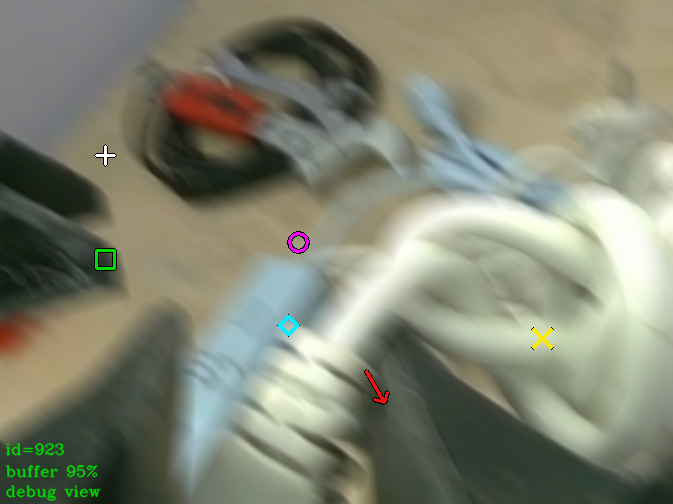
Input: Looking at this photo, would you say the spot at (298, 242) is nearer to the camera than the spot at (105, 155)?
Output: Yep
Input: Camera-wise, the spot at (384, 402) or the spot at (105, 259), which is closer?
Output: The spot at (384, 402)
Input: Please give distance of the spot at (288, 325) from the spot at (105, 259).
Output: 24.1 cm
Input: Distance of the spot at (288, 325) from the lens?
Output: 46.8 cm
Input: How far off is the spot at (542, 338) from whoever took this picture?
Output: 13.1 cm
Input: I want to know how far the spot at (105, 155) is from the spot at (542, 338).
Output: 63.1 cm
